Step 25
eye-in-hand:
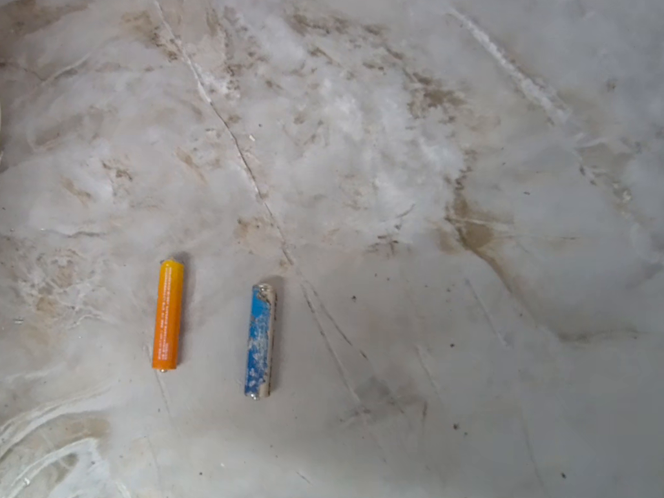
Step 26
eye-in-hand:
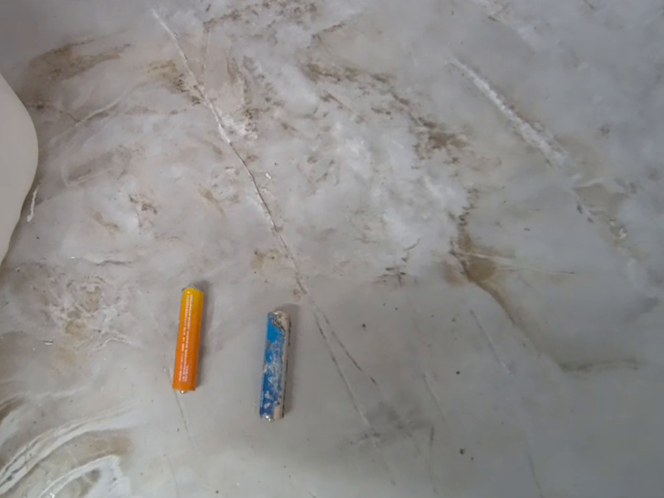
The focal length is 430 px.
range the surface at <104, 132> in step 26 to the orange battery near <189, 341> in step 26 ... 11.3 cm.
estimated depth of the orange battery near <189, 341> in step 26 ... 18.1 cm.
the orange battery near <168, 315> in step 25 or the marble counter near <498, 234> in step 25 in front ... The orange battery.
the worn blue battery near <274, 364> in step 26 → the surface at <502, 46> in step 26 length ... 18.6 cm.
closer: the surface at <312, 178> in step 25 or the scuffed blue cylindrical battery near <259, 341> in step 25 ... The scuffed blue cylindrical battery near <259, 341> in step 25.
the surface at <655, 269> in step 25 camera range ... 21.2 cm.
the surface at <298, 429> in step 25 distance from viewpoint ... 17.5 cm.
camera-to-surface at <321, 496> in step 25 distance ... 17.1 cm.
